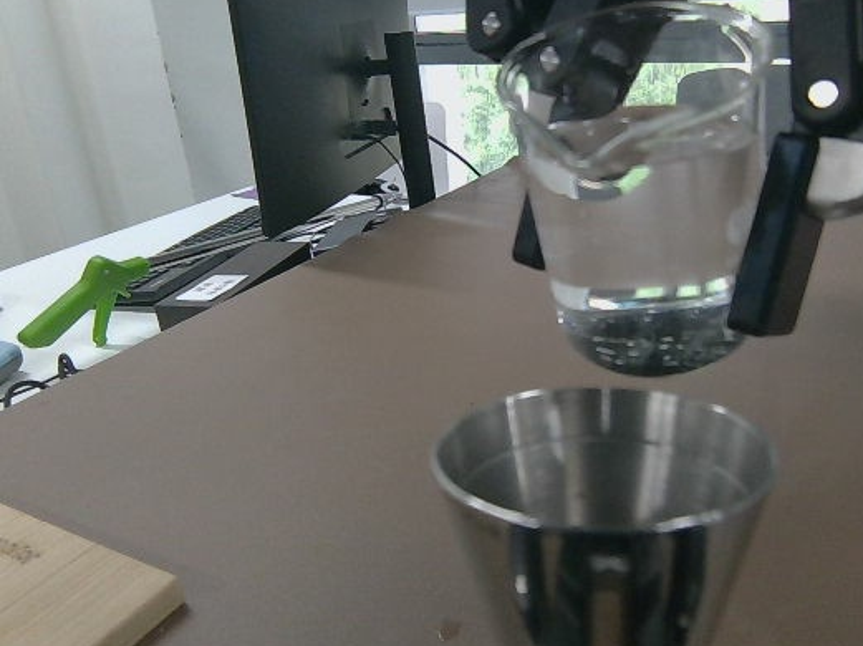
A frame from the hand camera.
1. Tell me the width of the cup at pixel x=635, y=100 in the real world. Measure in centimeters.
4.7 cm or so.
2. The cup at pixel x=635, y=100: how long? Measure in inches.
3.0 in or so.
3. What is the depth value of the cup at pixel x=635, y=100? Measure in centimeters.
15.1 cm.
